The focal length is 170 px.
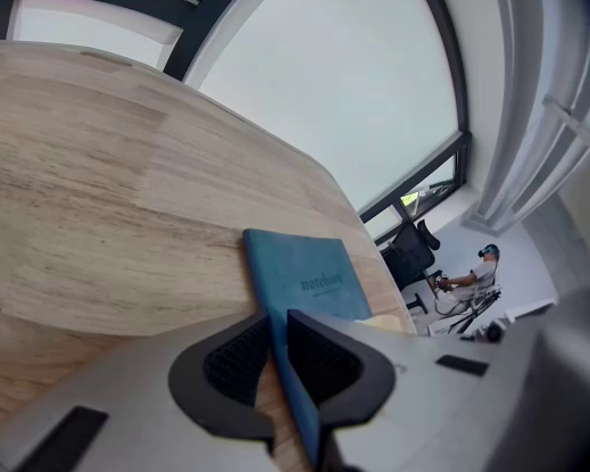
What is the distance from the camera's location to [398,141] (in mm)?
1013

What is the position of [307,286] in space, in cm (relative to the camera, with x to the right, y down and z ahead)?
(1.1, 4.3, 14.5)

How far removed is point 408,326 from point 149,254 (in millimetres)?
450

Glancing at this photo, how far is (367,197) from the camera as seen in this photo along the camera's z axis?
58.00 inches

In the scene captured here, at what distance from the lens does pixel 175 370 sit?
0.044 m

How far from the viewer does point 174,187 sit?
112mm

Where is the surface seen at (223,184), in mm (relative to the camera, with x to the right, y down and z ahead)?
(-70, -51, 156)

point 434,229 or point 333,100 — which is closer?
point 333,100

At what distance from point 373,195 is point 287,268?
1556 mm

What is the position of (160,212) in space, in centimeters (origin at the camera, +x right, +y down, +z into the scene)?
(-9.0, -1.5, 9.5)

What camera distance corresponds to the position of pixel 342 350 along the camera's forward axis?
6.6 cm

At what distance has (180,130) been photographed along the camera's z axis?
15.1cm

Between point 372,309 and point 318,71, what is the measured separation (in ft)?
2.861

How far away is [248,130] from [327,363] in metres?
0.362

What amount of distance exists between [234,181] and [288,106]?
2.384 ft

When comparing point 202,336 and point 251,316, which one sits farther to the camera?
point 251,316

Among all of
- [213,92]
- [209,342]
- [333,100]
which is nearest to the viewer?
[209,342]

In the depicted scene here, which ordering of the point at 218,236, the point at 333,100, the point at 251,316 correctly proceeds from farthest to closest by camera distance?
the point at 333,100 → the point at 218,236 → the point at 251,316

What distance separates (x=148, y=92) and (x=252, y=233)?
259 millimetres

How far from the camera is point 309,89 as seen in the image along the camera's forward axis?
2.037 ft

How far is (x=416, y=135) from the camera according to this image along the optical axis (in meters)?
1.002

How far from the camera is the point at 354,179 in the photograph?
3.998 ft

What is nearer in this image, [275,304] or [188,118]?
[275,304]
